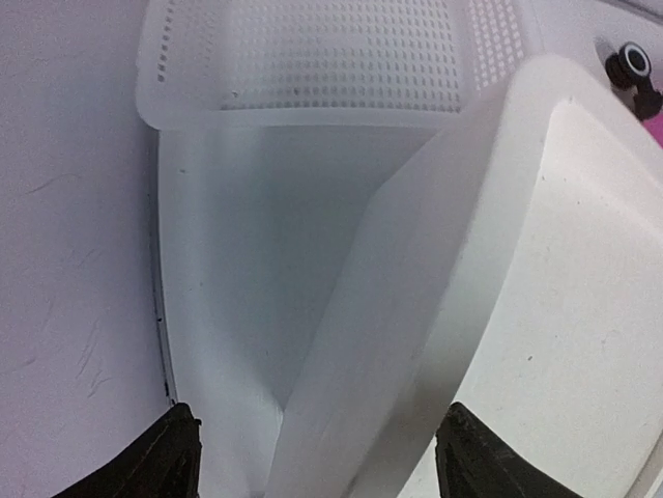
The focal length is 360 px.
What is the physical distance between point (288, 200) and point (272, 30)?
19.1cm

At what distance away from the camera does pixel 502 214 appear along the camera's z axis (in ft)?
0.27

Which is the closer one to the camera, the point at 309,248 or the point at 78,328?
the point at 78,328

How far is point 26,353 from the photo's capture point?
169 millimetres

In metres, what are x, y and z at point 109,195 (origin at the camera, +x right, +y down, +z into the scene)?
(-0.192, -0.043, 0.278)

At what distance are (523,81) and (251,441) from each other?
400 millimetres

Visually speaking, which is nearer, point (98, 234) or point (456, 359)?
point (456, 359)

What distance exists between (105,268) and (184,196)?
0.360 ft

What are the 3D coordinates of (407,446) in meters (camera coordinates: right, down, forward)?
(0.022, 0.054, 0.081)

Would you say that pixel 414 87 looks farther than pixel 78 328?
Yes

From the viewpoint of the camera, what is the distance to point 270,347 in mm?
339

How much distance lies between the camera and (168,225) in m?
0.34

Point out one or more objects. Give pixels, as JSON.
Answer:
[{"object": "white mesh basket", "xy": [311, 62]}]

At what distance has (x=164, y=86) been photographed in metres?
0.26

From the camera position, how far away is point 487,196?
83 millimetres

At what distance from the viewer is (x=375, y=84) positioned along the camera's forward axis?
336 mm

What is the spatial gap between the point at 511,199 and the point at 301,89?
301 mm

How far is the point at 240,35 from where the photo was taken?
0.34 m
